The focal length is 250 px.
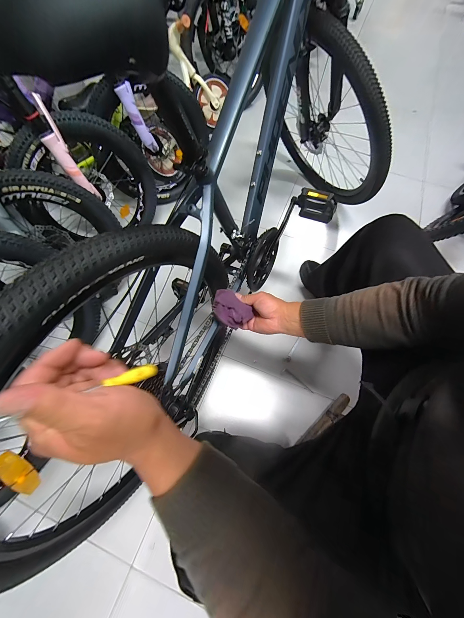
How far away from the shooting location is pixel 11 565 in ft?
1.123

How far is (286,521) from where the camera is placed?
25.4 cm

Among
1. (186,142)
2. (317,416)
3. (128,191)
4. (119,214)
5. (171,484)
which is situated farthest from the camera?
(128,191)

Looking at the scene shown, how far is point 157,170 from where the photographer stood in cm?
109.2

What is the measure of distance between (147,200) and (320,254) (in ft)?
2.494

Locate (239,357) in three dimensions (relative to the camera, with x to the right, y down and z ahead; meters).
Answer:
(0.027, 0.169, 0.852)

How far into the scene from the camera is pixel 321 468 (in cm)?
34.8

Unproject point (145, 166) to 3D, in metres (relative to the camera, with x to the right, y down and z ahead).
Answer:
(-0.316, -0.522, 0.896)

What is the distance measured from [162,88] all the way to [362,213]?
111.4cm

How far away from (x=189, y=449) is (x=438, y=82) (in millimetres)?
2422

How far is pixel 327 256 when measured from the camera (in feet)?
3.520

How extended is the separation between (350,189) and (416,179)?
1.721 ft

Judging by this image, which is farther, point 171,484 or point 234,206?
point 234,206

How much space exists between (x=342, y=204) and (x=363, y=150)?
0.306 m

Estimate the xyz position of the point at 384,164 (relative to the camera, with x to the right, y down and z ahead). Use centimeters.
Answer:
(48.3, -45.9, 77.8)

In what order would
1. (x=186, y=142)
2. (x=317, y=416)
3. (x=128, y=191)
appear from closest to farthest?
(x=186, y=142) < (x=317, y=416) < (x=128, y=191)

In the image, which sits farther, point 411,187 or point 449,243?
point 411,187

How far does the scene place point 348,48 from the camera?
61.7 centimetres

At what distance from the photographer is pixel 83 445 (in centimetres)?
16.9

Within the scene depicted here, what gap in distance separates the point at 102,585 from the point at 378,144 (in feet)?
6.101

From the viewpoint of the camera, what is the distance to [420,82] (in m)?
1.546

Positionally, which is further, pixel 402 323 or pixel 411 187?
pixel 411 187

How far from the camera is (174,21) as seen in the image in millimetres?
975
